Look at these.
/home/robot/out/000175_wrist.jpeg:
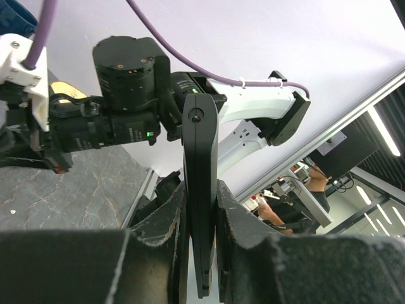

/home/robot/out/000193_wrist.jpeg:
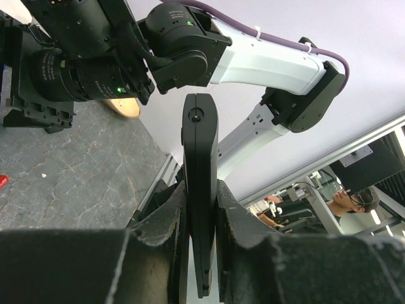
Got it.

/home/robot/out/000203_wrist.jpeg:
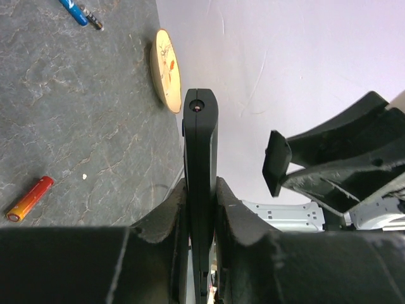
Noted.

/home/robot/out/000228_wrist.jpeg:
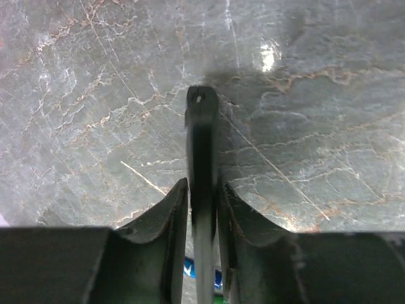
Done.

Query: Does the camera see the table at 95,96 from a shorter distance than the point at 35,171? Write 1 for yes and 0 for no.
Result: 1
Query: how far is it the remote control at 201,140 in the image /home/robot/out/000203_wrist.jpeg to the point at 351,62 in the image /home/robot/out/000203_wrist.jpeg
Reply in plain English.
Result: Measured in 3D, the distance from the remote control at 201,140 in the image /home/robot/out/000203_wrist.jpeg to the point at 351,62 in the image /home/robot/out/000203_wrist.jpeg is 29.1 inches.
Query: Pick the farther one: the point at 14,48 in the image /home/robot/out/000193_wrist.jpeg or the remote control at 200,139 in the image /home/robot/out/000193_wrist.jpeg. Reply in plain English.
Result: Comparing the point at 14,48 in the image /home/robot/out/000193_wrist.jpeg with the remote control at 200,139 in the image /home/robot/out/000193_wrist.jpeg, the object at greater depth is the point at 14,48 in the image /home/robot/out/000193_wrist.jpeg.
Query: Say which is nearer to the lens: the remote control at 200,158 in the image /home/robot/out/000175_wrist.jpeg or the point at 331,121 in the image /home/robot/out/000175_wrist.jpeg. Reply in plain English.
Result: Of the remote control at 200,158 in the image /home/robot/out/000175_wrist.jpeg and the point at 331,121 in the image /home/robot/out/000175_wrist.jpeg, the one in front from the camera's view is the remote control at 200,158 in the image /home/robot/out/000175_wrist.jpeg.
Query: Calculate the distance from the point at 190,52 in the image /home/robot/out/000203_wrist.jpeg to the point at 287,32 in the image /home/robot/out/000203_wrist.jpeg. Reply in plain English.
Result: The point at 190,52 in the image /home/robot/out/000203_wrist.jpeg and the point at 287,32 in the image /home/robot/out/000203_wrist.jpeg sit about 10.4 inches from each other.
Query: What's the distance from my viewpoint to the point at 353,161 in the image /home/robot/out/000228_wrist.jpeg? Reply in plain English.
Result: The range from the camera to the point at 353,161 in the image /home/robot/out/000228_wrist.jpeg is 4.3 inches.
